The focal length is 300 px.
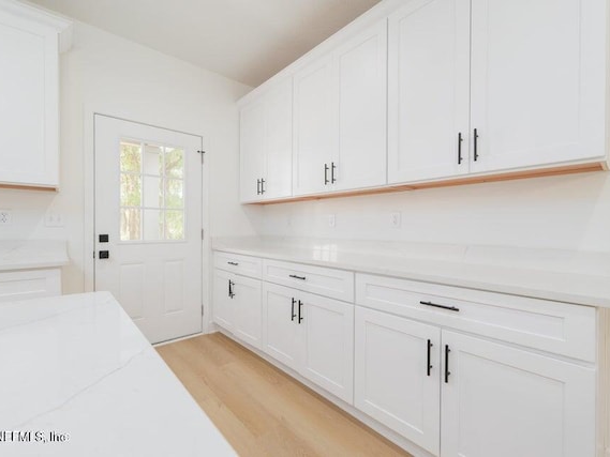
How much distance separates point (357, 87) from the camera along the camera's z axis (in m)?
2.07

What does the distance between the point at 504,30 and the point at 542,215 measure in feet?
3.05

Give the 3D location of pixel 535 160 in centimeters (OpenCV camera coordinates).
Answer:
(103, -31, 140)

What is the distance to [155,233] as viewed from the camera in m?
2.78

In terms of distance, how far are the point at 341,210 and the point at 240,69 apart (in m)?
1.82

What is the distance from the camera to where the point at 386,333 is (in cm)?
159

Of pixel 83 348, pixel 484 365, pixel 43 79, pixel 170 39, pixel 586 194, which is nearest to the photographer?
pixel 83 348

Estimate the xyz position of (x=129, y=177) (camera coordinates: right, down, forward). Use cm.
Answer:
(-156, -45, 263)

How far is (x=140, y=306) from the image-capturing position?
2.67m

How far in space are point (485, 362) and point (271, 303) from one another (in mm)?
1461

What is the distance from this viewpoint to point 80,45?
237 cm

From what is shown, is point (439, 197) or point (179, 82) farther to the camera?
point (179, 82)

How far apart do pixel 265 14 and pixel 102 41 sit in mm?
1400

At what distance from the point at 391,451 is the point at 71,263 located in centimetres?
254

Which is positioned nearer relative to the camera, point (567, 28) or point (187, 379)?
point (567, 28)

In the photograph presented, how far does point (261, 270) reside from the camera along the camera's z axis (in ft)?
8.01

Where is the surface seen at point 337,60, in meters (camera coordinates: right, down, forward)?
(0.23, -1.21, 2.20)

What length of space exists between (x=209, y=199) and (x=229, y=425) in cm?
207

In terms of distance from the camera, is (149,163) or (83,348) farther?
(149,163)

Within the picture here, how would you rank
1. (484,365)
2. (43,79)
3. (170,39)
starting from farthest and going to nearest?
(170,39)
(43,79)
(484,365)

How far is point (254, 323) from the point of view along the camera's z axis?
8.23 feet

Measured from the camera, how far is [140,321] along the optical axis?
105 inches

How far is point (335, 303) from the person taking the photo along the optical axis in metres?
1.86
